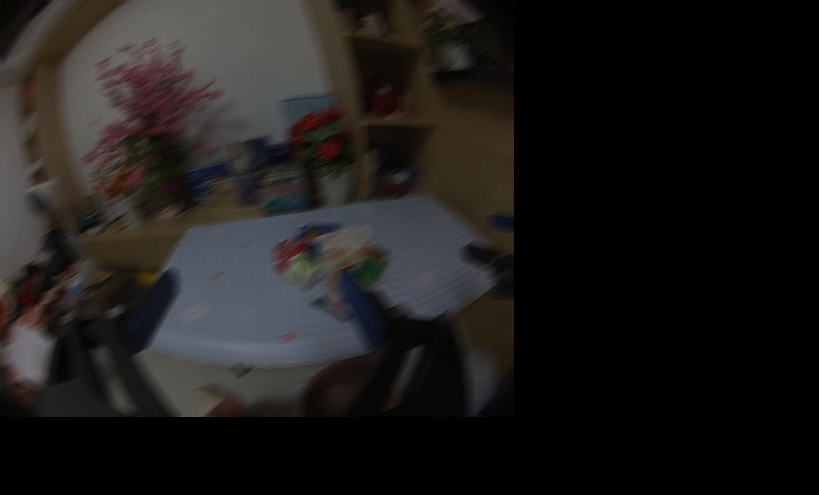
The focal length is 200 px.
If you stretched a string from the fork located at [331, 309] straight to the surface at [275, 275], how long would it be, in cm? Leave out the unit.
18.7
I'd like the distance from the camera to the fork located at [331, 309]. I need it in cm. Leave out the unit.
38.0
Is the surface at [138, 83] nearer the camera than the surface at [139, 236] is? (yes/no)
Yes
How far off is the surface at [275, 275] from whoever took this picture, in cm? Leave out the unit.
52.1
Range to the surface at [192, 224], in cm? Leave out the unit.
96.6
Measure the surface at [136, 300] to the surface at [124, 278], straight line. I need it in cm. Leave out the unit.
114.1
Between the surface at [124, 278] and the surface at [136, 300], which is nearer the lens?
surface at [136, 300]
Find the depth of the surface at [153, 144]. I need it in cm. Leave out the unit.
89.2
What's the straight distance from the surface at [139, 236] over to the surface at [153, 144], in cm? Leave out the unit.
52.0
